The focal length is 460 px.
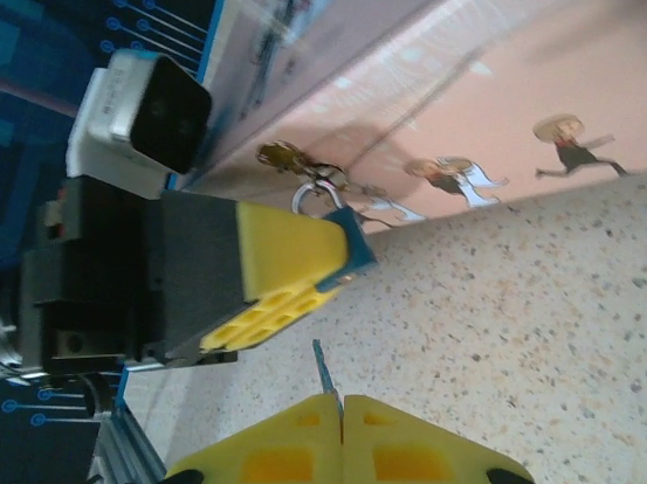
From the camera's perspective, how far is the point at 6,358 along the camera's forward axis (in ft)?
0.604

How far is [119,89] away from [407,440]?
0.170 m

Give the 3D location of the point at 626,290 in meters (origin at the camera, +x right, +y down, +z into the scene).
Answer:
(0.105, 0.017, 0.154)

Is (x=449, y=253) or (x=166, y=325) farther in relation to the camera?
(x=449, y=253)

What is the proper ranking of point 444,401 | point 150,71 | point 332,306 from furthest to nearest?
point 332,306
point 444,401
point 150,71

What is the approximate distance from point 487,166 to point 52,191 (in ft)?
2.251

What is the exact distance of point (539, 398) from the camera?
169 millimetres

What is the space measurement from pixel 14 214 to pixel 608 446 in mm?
729

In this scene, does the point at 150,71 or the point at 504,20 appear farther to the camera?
the point at 150,71

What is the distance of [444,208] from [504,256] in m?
0.038

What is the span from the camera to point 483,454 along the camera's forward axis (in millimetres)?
66

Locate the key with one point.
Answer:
(324, 371)

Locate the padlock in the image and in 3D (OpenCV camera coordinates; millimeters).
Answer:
(355, 257), at (11, 6, 162)

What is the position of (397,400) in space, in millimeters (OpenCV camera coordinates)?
(37, 80, 227)

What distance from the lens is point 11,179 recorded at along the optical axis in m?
0.640

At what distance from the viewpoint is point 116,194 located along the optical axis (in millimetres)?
170

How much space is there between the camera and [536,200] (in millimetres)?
191

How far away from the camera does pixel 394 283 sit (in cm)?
24.9

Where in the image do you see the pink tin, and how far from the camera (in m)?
[522,70], 0.103 m

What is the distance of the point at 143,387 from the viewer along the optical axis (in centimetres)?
58.2

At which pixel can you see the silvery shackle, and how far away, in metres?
[311,194], 0.182 metres
